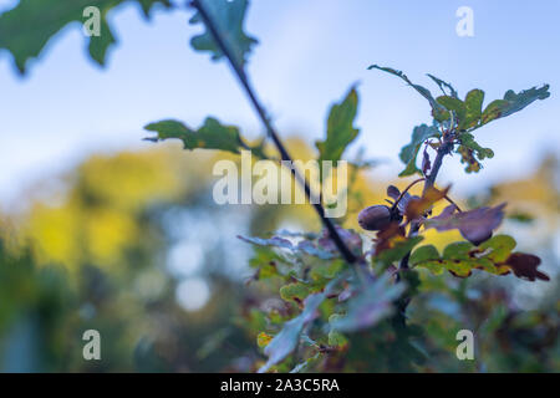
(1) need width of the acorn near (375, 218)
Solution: 15 millimeters
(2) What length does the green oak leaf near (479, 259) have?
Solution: 77 millimeters
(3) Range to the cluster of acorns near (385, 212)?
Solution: 437 millimeters
